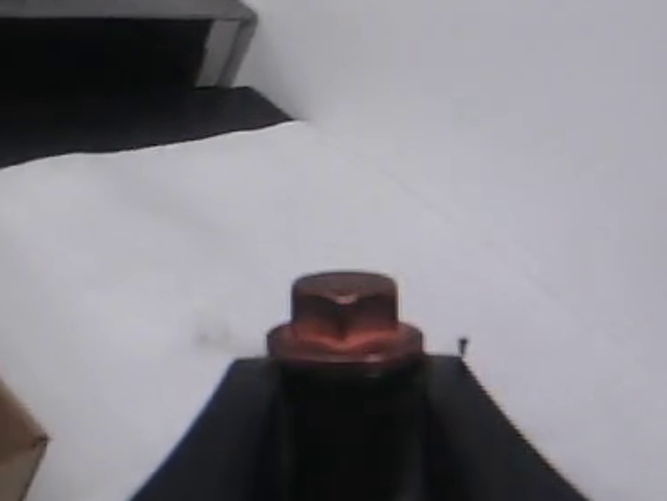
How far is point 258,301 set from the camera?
546 mm

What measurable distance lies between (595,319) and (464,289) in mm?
105

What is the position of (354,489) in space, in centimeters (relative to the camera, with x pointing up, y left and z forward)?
(-2.8, -0.2, 10.8)

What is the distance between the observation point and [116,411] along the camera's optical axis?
0.429 m

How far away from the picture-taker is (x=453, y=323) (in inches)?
24.27

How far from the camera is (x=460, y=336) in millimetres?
607

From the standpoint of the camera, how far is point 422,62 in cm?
70.6

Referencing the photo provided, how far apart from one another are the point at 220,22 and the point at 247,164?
0.158 meters

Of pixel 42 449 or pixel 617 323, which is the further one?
pixel 617 323

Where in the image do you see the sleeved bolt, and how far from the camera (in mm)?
(339,321), 110 mm

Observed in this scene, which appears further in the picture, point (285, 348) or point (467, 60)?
point (467, 60)

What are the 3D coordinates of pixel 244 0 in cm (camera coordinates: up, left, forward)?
(22.8, 8.2, 79.7)

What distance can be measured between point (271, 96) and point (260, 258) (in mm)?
265

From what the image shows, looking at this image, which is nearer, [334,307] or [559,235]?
[334,307]

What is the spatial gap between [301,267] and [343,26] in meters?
0.250

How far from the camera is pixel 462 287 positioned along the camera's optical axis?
26.00 inches

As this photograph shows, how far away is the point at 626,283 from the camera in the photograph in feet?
2.151

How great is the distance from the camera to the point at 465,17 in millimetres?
675
